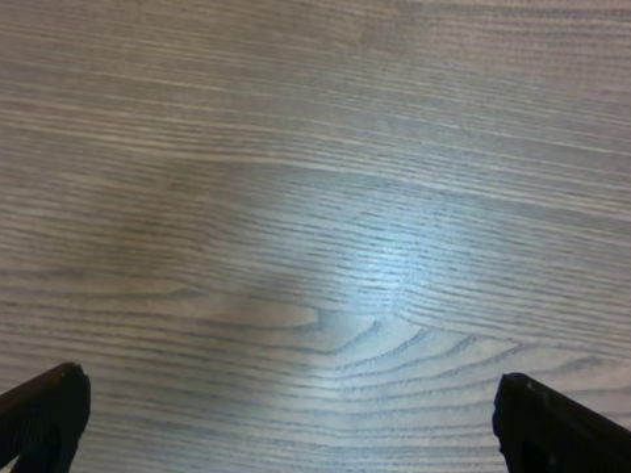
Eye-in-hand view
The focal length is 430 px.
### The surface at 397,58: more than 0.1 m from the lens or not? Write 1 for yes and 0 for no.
1

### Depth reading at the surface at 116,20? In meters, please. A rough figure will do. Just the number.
0.27

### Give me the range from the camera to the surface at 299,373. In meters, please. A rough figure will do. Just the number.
0.27

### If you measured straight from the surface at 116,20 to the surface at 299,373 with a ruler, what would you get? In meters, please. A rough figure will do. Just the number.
0.25

